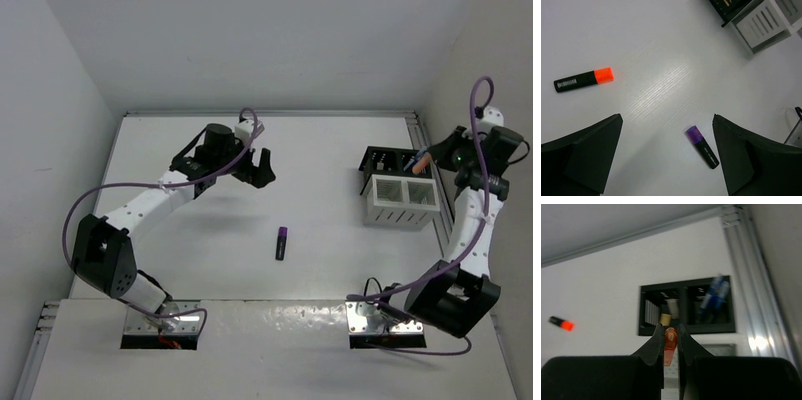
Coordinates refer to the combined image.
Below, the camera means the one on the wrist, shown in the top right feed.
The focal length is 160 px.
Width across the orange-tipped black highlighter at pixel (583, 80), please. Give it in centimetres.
Approx. 2.6cm
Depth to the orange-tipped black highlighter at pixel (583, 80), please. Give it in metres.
Approx. 0.305m
